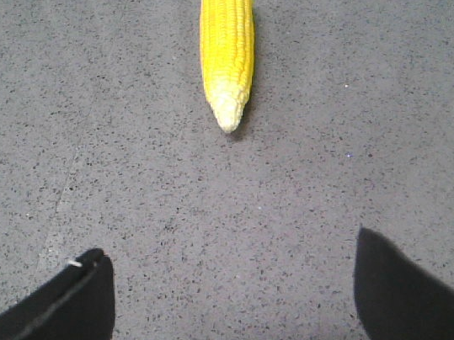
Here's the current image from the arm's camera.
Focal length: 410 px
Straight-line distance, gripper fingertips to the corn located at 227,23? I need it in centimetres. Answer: Straight-line range from the fingertips to the corn located at 227,23: 28.9 centimetres.
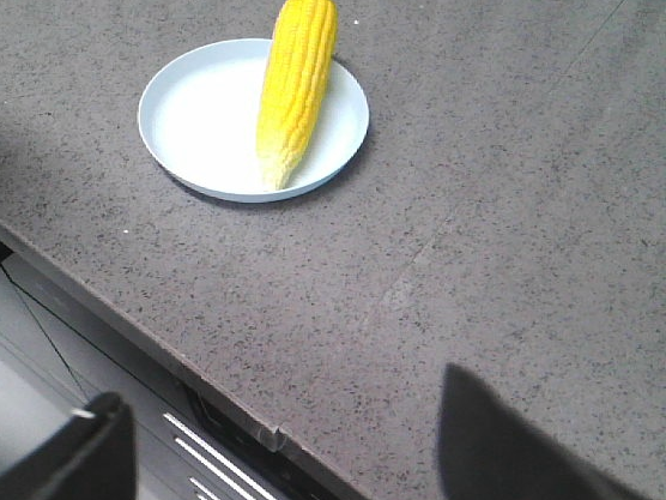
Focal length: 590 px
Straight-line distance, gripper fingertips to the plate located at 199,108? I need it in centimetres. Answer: Straight-line range from the fingertips to the plate located at 199,108: 42.0 centimetres.
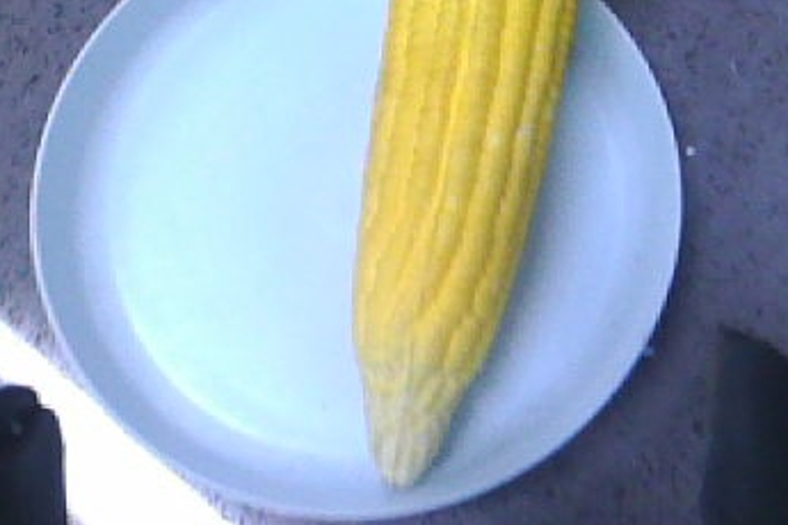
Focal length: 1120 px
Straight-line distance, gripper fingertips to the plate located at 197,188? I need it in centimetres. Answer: Straight-line range from the fingertips to the plate located at 197,188: 23.1 centimetres.
